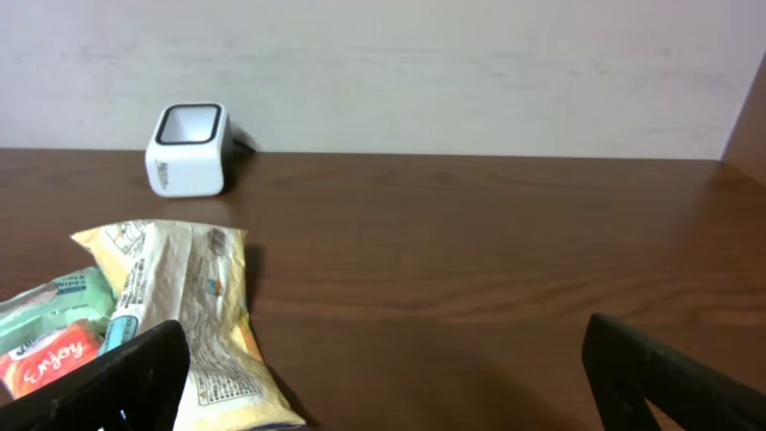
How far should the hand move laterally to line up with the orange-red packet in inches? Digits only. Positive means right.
-8.1

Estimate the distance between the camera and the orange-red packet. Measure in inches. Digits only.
9.1

